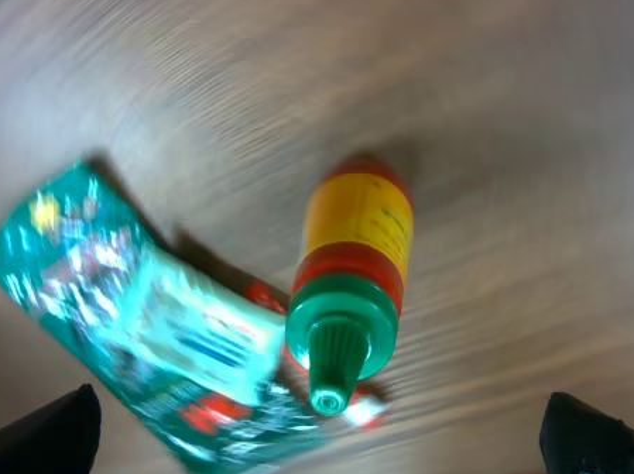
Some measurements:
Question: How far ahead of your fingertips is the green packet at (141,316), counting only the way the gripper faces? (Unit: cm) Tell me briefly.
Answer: 19.3 cm along the approach axis.

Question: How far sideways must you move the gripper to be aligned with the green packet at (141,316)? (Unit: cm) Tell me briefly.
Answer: 12.4 cm left, roughly.

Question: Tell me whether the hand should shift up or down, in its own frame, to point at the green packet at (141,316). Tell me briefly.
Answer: You'd move down.

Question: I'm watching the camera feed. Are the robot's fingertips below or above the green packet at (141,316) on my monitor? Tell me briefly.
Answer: The robot's fingertips appear below the green packet at (141,316) in the shot.

